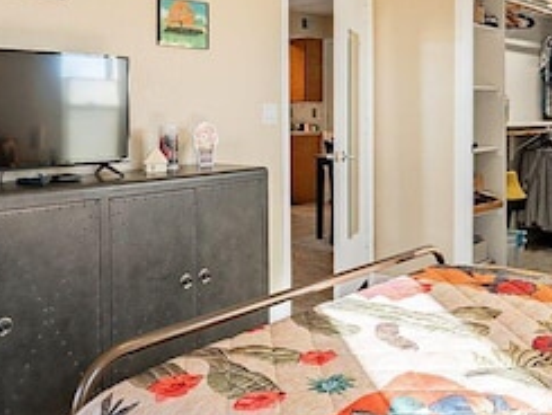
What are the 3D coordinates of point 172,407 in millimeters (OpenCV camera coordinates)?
(-187, 347, 1186)

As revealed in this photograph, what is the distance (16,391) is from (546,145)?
15.4 ft

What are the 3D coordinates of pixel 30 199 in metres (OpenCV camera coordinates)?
(-0.83, -0.04, 2.11)

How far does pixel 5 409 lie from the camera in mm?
2149

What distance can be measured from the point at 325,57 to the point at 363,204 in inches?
151

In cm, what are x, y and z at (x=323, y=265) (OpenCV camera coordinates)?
(37, 42, 505)

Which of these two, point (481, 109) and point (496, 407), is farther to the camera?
point (481, 109)

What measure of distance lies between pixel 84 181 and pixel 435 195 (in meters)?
2.47

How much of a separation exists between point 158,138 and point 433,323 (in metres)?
1.88

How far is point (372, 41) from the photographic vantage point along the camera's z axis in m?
4.27

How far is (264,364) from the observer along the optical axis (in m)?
1.37

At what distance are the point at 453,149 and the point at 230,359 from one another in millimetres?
2989

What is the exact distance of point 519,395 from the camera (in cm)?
123

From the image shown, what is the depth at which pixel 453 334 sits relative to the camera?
1544mm

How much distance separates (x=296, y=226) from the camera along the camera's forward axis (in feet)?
21.6

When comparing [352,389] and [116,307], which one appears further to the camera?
[116,307]

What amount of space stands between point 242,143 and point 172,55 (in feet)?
2.22

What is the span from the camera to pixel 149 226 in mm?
2503

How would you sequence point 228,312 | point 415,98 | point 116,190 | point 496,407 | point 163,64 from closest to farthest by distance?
point 496,407 → point 228,312 → point 116,190 → point 163,64 → point 415,98

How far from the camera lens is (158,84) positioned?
3.09 m

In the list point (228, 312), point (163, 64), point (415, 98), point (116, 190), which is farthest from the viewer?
point (415, 98)

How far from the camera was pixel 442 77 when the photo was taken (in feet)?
13.1

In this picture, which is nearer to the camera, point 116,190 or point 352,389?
point 352,389
